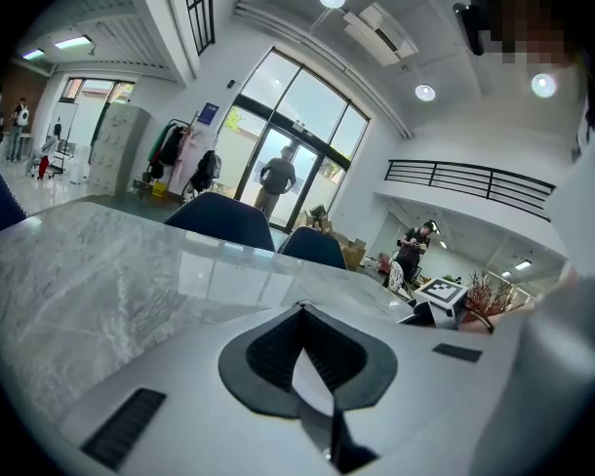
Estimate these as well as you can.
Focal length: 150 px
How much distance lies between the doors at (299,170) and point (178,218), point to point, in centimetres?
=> approx. 365.9 cm
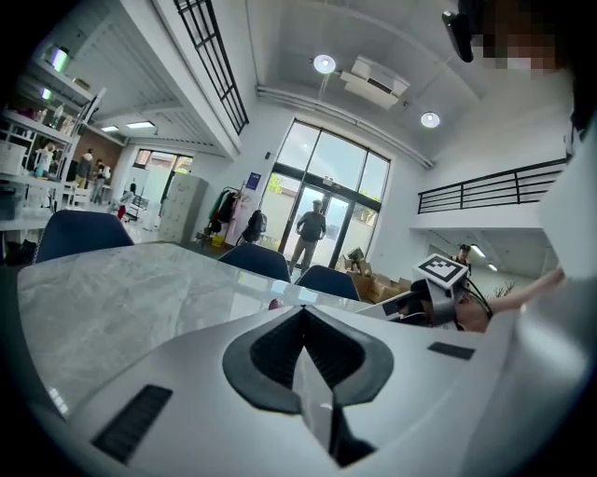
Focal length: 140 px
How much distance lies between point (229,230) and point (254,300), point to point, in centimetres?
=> approx. 309.2 cm
